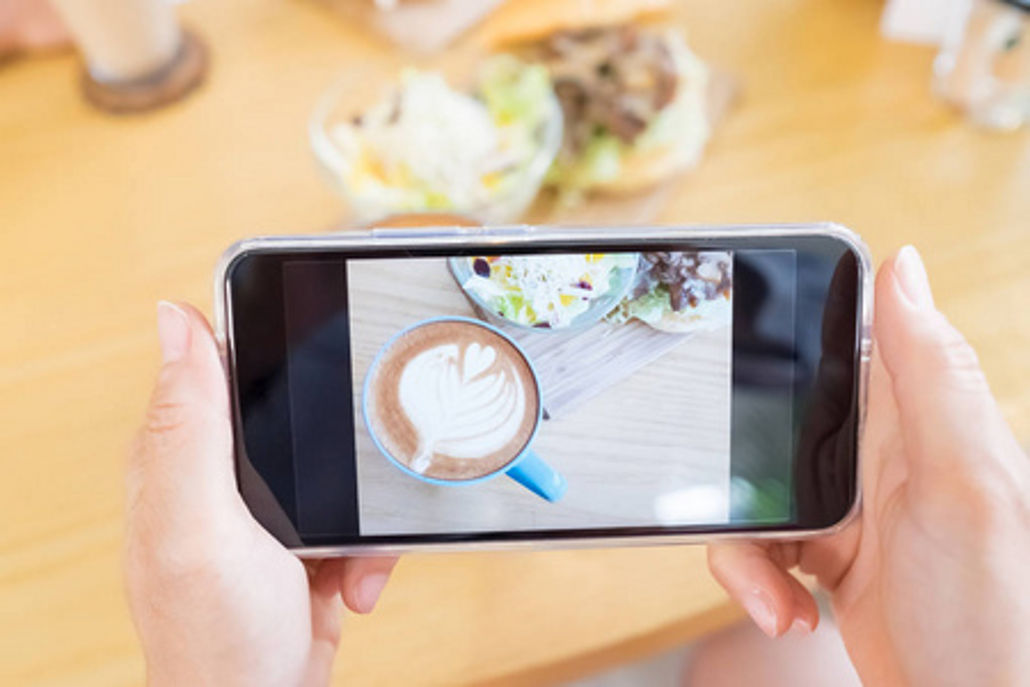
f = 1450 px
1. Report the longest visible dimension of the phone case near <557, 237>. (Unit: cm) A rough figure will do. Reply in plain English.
Looks like 15 cm.
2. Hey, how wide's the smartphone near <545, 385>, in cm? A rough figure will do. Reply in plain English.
Probably around 7 cm.
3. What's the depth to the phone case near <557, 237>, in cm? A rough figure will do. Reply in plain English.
About 33 cm.
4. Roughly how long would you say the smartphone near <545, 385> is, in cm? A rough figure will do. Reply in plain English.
I'd guess 15 cm.
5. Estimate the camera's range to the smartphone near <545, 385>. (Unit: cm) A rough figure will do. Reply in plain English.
It's 34 cm away.
